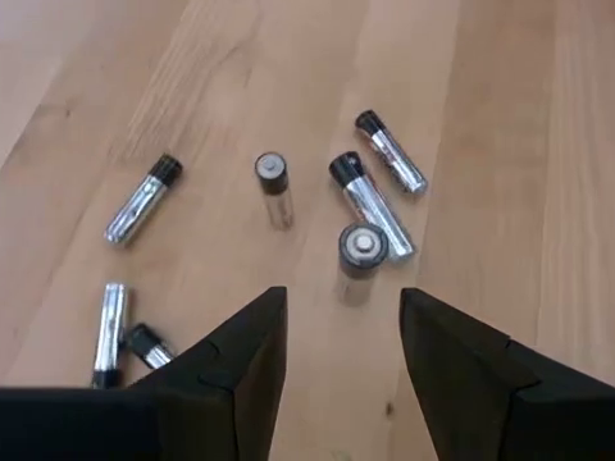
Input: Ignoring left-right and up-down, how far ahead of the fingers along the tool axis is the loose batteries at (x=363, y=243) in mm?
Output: ~13 millimetres.
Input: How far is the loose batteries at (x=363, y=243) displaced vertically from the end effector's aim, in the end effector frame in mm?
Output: Up by 13 millimetres.
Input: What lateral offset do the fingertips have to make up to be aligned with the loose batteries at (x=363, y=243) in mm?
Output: Right by 4 millimetres.
